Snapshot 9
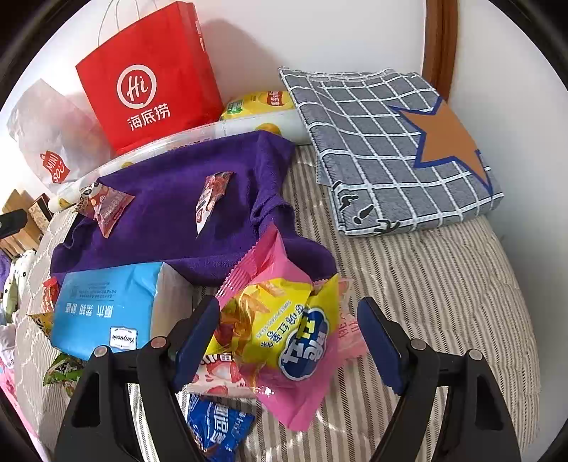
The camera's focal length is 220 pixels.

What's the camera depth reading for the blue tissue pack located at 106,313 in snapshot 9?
The range from the camera to the blue tissue pack located at 106,313 in snapshot 9 is 112mm.
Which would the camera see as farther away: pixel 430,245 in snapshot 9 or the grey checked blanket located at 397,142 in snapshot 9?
Looking at pixel 430,245 in snapshot 9 and the grey checked blanket located at 397,142 in snapshot 9, the one further back is the grey checked blanket located at 397,142 in snapshot 9.
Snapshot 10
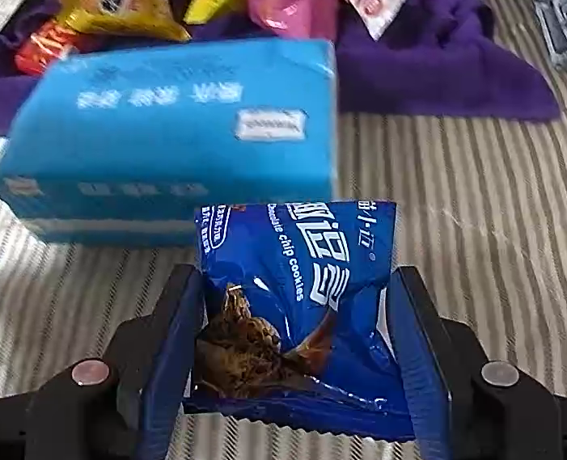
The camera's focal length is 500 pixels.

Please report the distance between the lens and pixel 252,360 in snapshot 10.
The distance from the camera to pixel 252,360 in snapshot 10 comes out to 110mm.
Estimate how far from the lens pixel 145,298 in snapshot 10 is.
The image puts pixel 145,298 in snapshot 10 at a depth of 219mm.
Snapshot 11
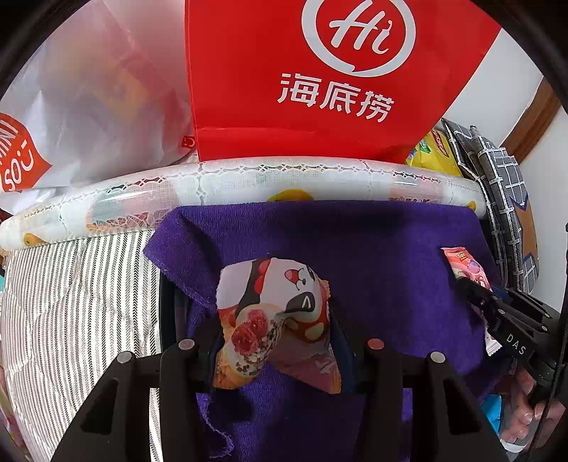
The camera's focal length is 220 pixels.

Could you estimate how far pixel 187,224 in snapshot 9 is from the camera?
The distance from the camera to pixel 187,224 in snapshot 9 comes out to 228mm.
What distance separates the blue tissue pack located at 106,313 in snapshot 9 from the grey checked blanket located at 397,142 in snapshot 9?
The vector from the blue tissue pack located at 106,313 in snapshot 9 to the grey checked blanket located at 397,142 in snapshot 9 has a length of 353mm.
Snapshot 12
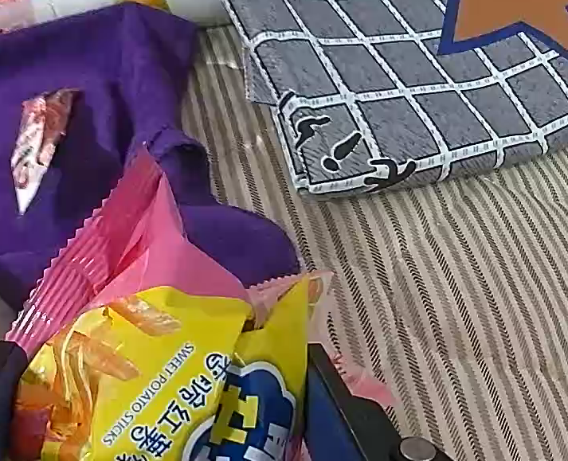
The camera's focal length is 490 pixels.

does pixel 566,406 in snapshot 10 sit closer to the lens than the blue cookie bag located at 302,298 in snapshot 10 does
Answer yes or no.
Yes
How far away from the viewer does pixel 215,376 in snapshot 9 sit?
Pixel 215,376 in snapshot 9 has a depth from the camera of 129mm.
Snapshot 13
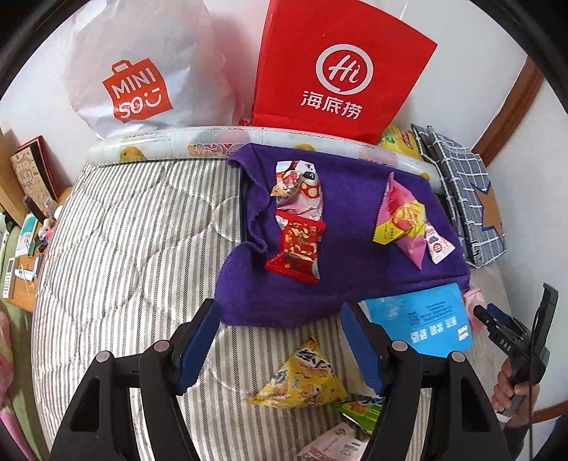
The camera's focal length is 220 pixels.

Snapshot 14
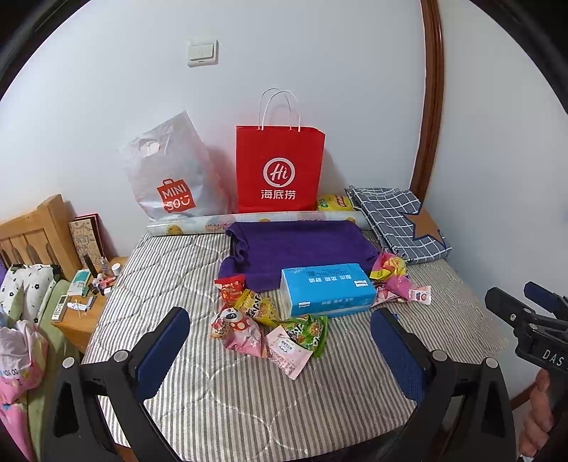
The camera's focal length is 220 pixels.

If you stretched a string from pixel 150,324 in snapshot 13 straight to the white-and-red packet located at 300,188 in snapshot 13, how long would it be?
The 3D distance between pixel 150,324 in snapshot 13 and the white-and-red packet located at 300,188 in snapshot 13 comes to 204mm.
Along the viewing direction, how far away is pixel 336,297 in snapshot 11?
From the lens, pixel 336,297 in snapshot 11 is about 155mm away.
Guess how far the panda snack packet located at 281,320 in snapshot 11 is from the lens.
The range from the camera to the panda snack packet located at 281,320 in snapshot 11 is 81mm.
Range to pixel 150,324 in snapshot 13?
The range from the camera to pixel 150,324 in snapshot 13 is 169mm.
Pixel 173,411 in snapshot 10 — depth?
Pixel 173,411 in snapshot 10 sits 86mm from the camera.
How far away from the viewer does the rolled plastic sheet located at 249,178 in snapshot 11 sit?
Measured from the camera, the rolled plastic sheet located at 249,178 in snapshot 11 is 135mm away.
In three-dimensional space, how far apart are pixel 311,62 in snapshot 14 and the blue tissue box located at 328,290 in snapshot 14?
Straight-line distance, pixel 311,62 in snapshot 14 to the blue tissue box located at 328,290 in snapshot 14: 636mm.
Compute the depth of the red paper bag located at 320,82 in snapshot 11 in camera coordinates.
The red paper bag located at 320,82 in snapshot 11 sits 124mm from the camera.
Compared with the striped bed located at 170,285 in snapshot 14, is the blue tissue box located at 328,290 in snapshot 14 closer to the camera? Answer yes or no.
Yes
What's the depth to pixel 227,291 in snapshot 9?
From the lens, pixel 227,291 in snapshot 9 is about 127mm away.
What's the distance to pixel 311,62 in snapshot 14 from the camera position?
Pixel 311,62 in snapshot 14 appears at a camera distance of 475mm.
